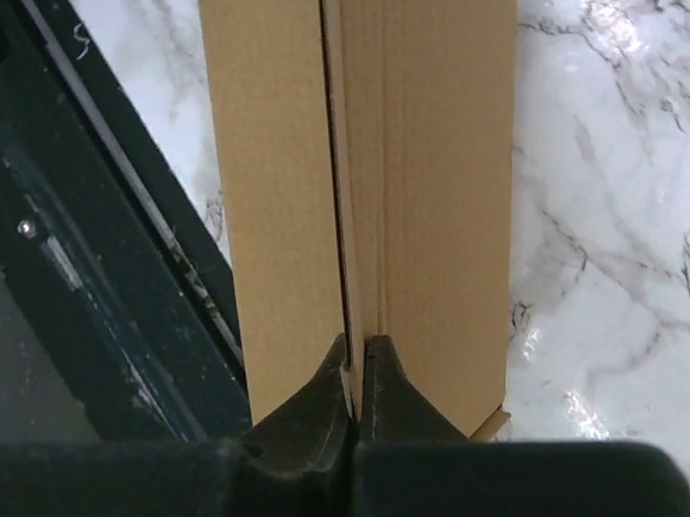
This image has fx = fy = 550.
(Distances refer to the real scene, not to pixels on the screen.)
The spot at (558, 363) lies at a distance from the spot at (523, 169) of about 8.7 cm.
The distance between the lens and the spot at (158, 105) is 29.9 cm.
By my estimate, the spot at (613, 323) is 22.3 cm from the camera.
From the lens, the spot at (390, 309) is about 15.0 cm away.
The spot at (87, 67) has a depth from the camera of 31.6 cm.
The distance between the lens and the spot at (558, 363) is 23.7 cm.
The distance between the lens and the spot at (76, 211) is 33.9 cm.
